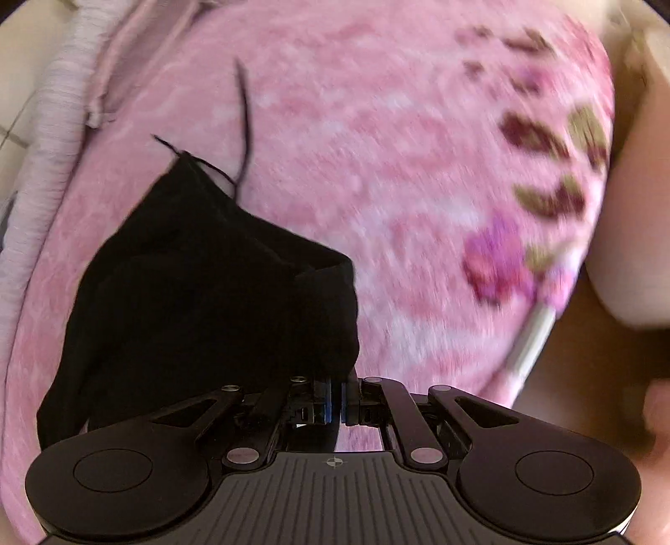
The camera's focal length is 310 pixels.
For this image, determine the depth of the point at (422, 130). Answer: 0.208 meters
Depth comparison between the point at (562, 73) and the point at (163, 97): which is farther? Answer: The point at (163, 97)
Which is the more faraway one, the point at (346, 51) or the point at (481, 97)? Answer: The point at (346, 51)
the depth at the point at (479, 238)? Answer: 0.180 meters
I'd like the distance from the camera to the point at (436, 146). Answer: 0.202 meters
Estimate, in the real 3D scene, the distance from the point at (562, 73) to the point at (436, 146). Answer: 0.173 meters
